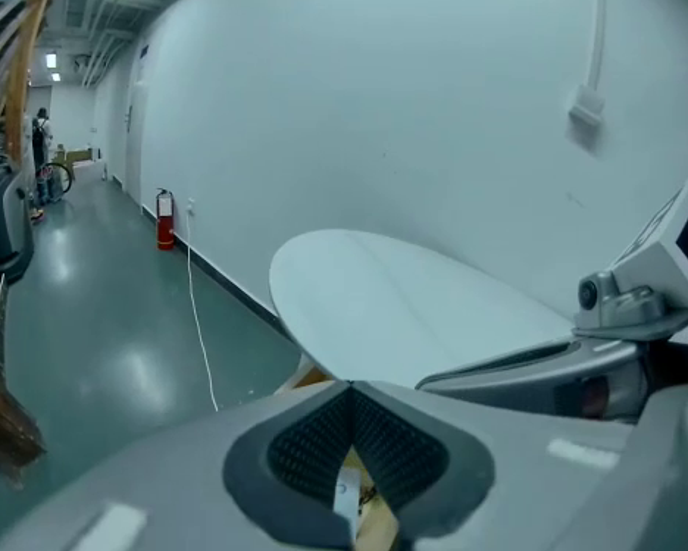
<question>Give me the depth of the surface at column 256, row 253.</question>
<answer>It's 107.1 cm away.</answer>
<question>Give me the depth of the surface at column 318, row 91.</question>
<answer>It's 67.2 cm away.</answer>
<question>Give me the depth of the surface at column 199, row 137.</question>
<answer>It's 104.6 cm away.</answer>
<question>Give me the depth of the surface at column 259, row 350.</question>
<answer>It's 101.1 cm away.</answer>
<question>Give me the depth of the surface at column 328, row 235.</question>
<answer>It's 49.6 cm away.</answer>
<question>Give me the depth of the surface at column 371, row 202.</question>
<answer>It's 72.3 cm away.</answer>
